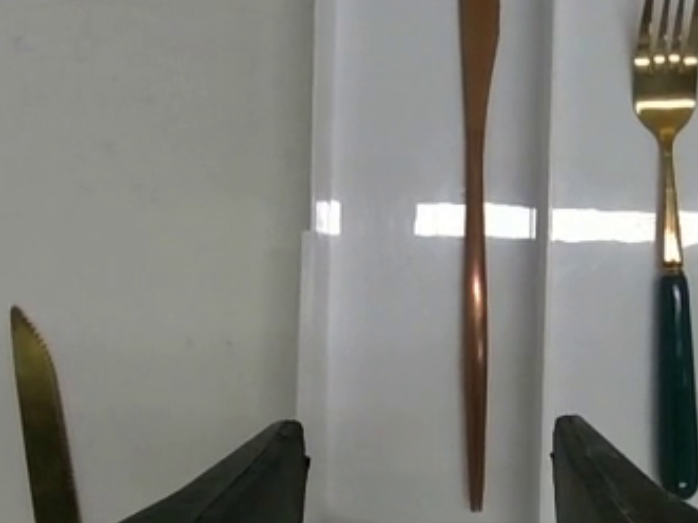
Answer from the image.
The gold fork at x=675, y=239 appears at a camera distance of 29.8 centimeters.
The camera depth at the surface at x=403, y=405 is 31.0 centimeters.
The copper knife at x=475, y=218 lies at roughly 30.8 centimeters from the camera.
The depth of the surface at x=315, y=11 is 31.7 centimeters.
From the viewpoint of this photo, the surface at x=395, y=450 is 30.9 centimeters away.
The distance between the lens and the surface at x=192, y=469 is 32.2 centimeters.
The surface at x=382, y=144 appears at a camera distance of 31.5 centimeters.
From the viewpoint of this photo, the surface at x=214, y=254 is 32.4 centimeters away.
